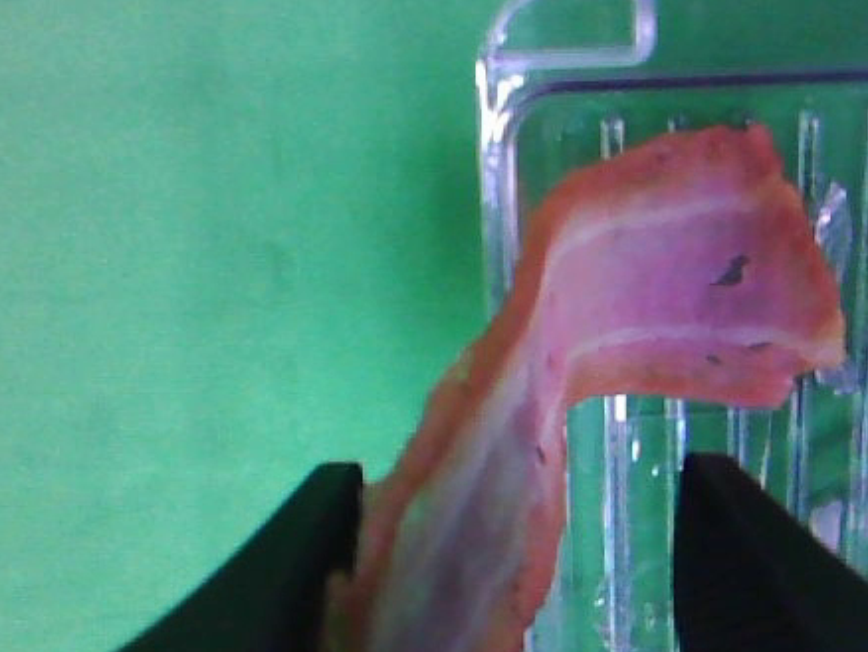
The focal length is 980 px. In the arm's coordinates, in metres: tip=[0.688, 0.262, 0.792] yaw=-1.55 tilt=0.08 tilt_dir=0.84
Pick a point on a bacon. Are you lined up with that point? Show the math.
Bacon: pixel (670, 274)
Going straight down, the gripper lands at: (514, 528)
Error right in the image: about 0.023 m
Error up in the image: about 0.017 m
Image right, in the arm's axes = (cos(yaw), sin(yaw)) = (cos(-1.55), sin(-1.55)) = (0.021, -1.000)
Image up, in the arm's axes = (-sin(yaw), cos(yaw)) = (1.000, 0.021)
Move = error right * image right + error up * image up = 0.023 * (0.021, -1.000) + 0.017 * (1.000, 0.021) = (0.017, -0.023) m
Target = tip + move = (0.688, 0.262) + (0.017, -0.023) = (0.705, 0.239) m
Length of the move = sqrt(0.017^2 + (-0.023)^2) = 0.029 m
Lined up (within 0.02 m)? 0.029 >= 0.02, so no
